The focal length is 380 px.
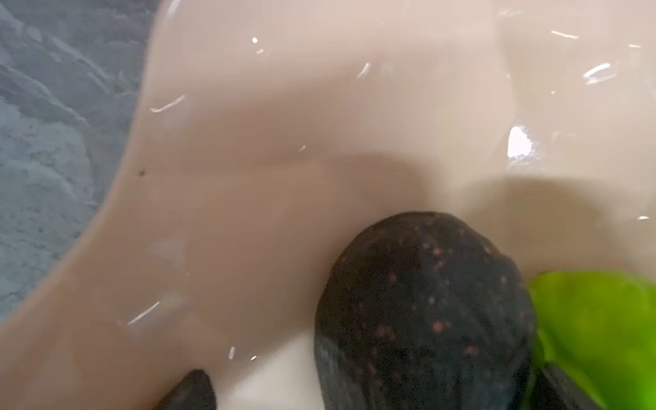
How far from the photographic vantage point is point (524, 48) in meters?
0.10

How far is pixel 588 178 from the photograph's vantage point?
12.3cm

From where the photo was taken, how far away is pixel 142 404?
0.09m

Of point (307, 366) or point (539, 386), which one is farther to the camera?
point (307, 366)

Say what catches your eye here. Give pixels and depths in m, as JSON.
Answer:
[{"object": "black avocado", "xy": [422, 351], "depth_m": 0.080}, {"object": "fruit bowl", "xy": [309, 52], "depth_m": 0.078}]

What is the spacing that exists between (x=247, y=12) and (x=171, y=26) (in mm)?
13

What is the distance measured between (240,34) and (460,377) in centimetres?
7.5

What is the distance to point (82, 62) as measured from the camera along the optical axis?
0.12 metres

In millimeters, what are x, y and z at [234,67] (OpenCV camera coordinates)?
(-17, -24, 72)

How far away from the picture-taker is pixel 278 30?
0.07 metres

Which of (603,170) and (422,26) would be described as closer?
(422,26)

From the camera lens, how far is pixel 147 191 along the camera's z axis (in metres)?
0.08

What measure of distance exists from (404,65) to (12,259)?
118mm

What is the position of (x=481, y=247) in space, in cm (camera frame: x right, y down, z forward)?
(3.8, 1.0, 9.2)

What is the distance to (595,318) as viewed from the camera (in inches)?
3.96

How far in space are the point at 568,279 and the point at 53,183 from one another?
0.15m

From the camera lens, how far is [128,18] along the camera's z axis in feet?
0.39

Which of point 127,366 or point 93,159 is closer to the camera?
point 127,366
